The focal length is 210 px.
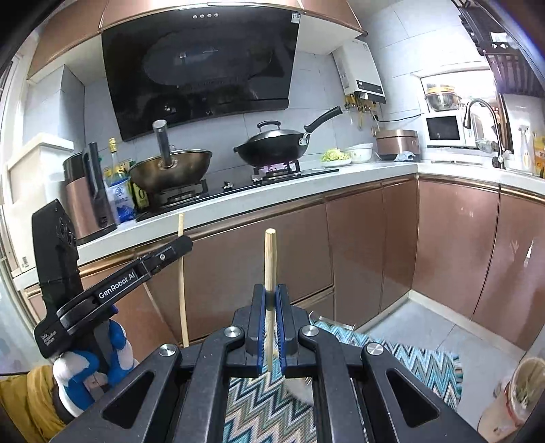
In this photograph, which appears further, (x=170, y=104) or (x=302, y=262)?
(x=170, y=104)

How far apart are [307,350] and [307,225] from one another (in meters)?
0.562

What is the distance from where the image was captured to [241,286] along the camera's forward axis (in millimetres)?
584

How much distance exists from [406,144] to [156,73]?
1407 millimetres

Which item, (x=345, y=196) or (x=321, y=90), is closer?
(x=345, y=196)

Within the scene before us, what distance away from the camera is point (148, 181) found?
0.600m

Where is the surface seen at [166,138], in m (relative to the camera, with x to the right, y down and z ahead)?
(-0.249, -0.238, 0.420)

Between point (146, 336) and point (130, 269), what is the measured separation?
1.816 feet

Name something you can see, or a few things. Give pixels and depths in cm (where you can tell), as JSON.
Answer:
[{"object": "rice cooker", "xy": [397, 143], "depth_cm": 106.8}, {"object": "white counter", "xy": [273, 201], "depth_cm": 55.3}, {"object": "lidded black wok", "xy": [273, 145], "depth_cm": 72.6}, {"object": "pinkish cup", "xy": [511, 402]}, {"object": "brass wok", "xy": [170, 170], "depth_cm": 58.2}, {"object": "zigzag cloth", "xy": [266, 409], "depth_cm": 29.7}]

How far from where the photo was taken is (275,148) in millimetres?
737

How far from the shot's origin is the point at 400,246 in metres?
0.851

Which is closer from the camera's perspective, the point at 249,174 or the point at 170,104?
the point at 170,104

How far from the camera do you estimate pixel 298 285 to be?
0.663 meters

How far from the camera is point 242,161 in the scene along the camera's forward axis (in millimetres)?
1055

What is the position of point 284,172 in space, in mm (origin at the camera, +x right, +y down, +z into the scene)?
(63, -270, 841)

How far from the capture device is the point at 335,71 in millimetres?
1093

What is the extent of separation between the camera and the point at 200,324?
0.566 m

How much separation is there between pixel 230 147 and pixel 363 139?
97.4cm
